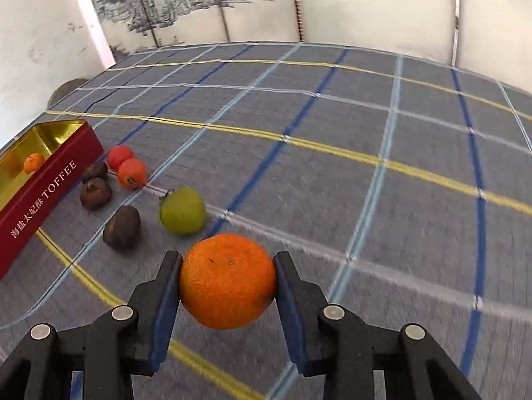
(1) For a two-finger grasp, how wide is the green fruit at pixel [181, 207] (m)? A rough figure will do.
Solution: 0.04m
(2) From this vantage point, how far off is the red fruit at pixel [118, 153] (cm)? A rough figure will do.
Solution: 30cm
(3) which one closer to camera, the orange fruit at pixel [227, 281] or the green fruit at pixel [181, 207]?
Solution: The orange fruit
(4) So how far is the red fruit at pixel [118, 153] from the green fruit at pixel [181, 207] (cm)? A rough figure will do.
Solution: 14cm
